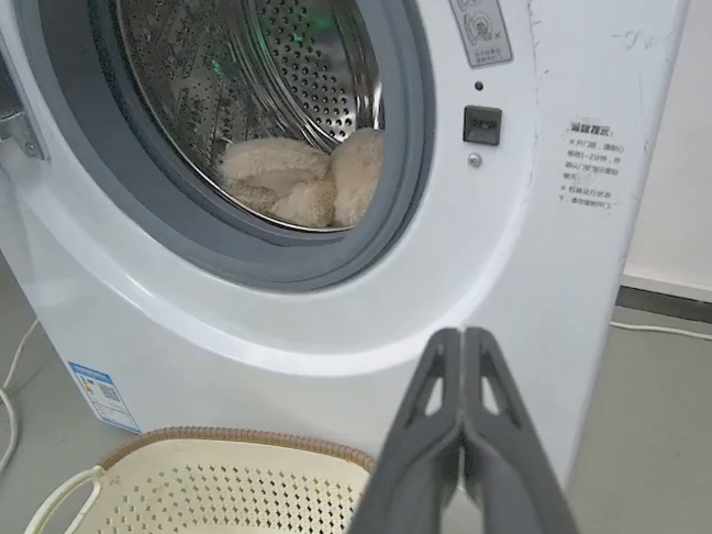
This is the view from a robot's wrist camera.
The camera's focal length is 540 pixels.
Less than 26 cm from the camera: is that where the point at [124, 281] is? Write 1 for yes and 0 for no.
0
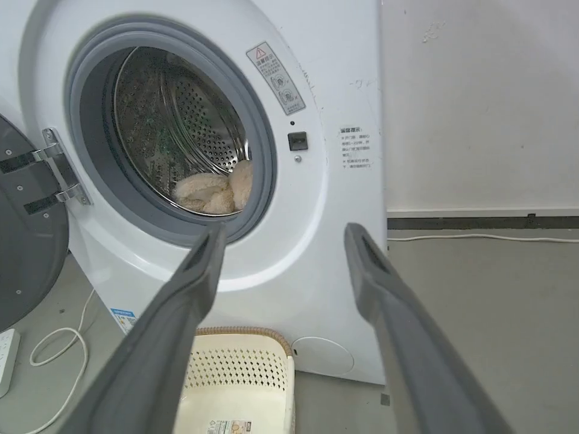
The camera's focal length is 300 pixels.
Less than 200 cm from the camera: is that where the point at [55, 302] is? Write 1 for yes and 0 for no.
1
